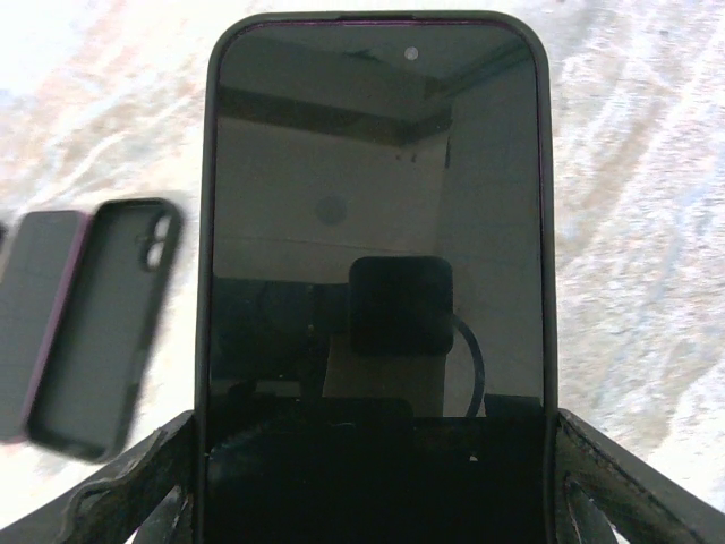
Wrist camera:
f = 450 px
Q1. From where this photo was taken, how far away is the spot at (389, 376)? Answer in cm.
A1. 8.8

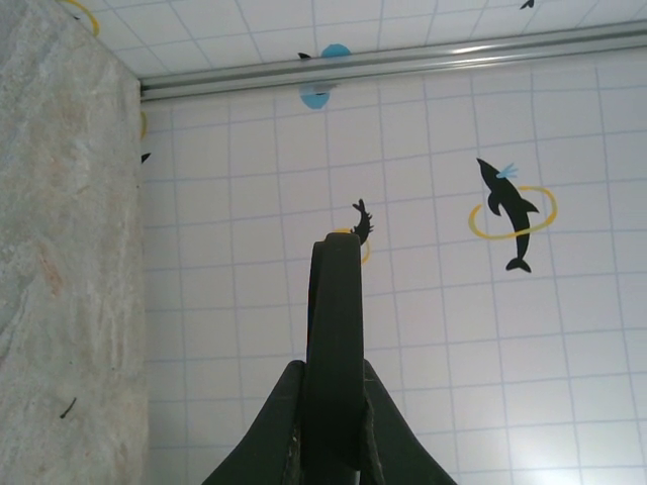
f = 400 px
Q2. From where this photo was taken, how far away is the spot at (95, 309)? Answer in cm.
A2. 45.7

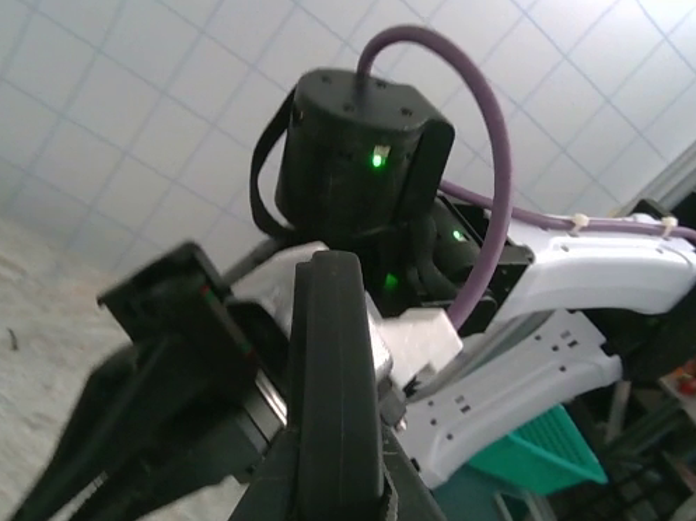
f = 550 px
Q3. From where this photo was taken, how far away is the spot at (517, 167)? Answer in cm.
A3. 72.7

